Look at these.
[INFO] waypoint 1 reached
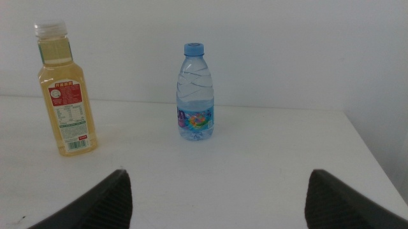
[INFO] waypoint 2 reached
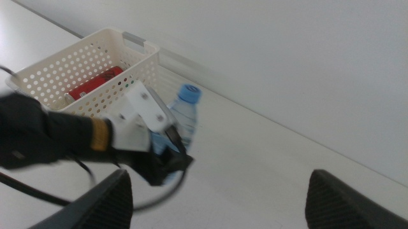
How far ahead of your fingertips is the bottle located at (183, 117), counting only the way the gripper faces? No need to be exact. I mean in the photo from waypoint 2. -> 28 cm
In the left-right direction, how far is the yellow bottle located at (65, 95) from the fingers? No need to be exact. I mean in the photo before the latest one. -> 21 cm to the left
